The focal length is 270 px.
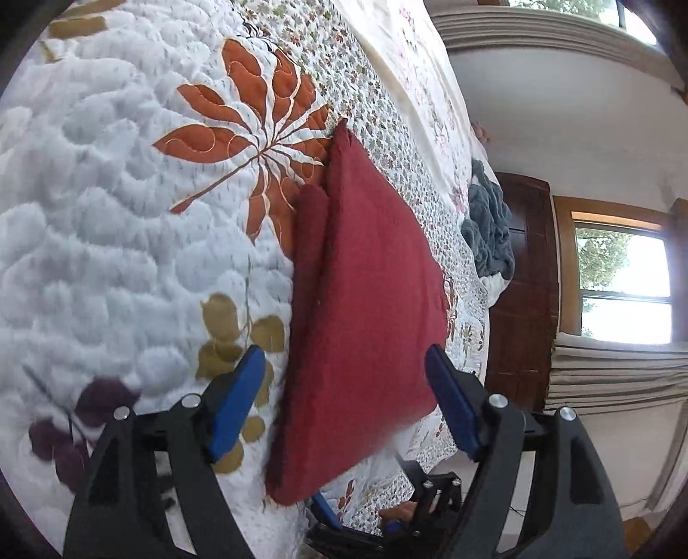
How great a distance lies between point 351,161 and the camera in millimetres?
210

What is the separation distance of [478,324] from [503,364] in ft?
1.548

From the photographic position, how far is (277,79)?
0.447 feet

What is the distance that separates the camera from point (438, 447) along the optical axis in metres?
0.768

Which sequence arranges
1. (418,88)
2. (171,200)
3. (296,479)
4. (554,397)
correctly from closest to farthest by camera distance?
(171,200)
(296,479)
(418,88)
(554,397)

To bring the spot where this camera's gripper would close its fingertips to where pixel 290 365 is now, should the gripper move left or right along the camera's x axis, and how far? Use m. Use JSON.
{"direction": "left", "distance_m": 0.033}

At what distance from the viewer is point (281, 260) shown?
15.1 centimetres

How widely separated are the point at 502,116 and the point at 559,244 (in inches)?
38.91

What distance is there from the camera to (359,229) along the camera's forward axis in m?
0.202

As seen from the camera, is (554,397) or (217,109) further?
(554,397)

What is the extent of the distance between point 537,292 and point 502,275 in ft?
1.039

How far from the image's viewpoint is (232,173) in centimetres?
11.8

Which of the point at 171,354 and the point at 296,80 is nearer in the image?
the point at 171,354

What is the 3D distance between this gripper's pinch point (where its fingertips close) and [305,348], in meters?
0.038

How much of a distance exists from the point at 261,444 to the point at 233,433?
68mm

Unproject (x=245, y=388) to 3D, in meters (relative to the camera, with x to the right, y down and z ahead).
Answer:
(-0.040, 0.043, 0.097)

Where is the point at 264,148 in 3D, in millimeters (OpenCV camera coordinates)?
(-47, -79, 137)

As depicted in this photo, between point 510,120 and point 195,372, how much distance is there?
218.9 cm

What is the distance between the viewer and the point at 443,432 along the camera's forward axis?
76.5 cm

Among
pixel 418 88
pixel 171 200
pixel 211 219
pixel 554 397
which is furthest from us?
pixel 554 397

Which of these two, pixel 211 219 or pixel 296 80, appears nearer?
pixel 211 219

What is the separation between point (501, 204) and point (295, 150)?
1.230 m

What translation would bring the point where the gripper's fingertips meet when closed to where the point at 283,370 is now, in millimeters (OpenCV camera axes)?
(-37, 18, 22)

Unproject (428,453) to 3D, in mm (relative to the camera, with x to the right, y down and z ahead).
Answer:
(257, 521, 661)

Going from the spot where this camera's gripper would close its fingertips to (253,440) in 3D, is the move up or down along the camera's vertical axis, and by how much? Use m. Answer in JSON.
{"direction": "down", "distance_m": 0.055}

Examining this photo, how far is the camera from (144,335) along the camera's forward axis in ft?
0.249

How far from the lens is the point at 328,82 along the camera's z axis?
0.620 feet
